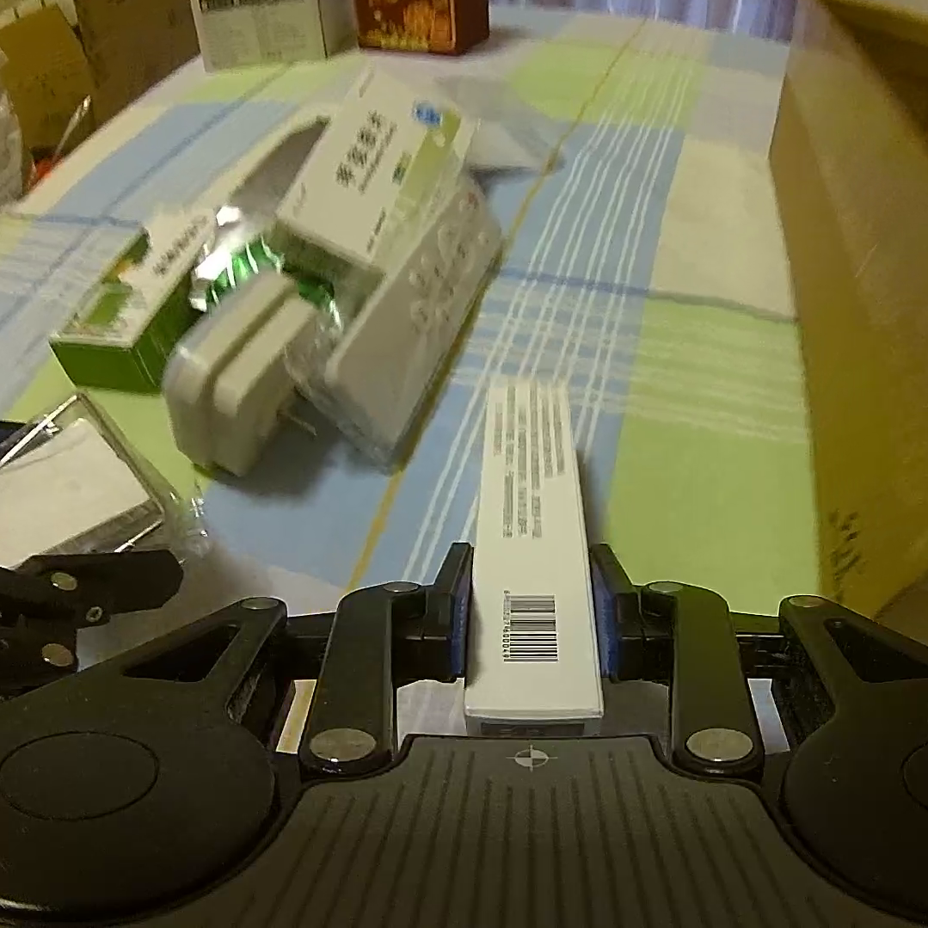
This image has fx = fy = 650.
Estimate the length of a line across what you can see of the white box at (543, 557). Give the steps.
Real size ≈ 2.3 cm
Opposite edges: (474, 557), (587, 557)
Apparent size = 587 - 474 = 113 px
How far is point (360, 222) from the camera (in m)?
0.27
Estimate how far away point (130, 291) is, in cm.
26.0
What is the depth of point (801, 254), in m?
0.29
